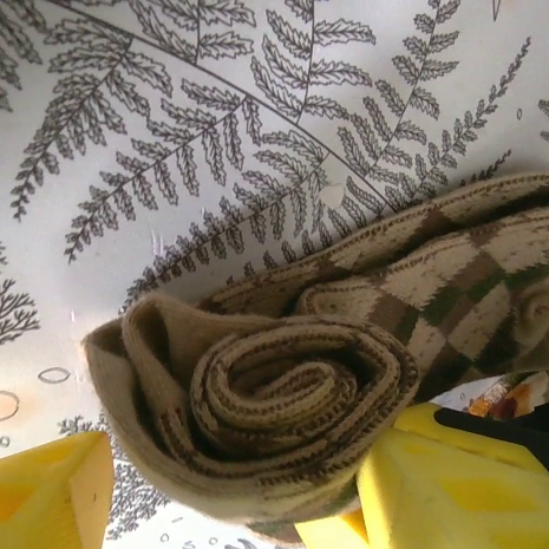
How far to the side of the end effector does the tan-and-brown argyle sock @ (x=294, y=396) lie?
right 1.1 centimeters

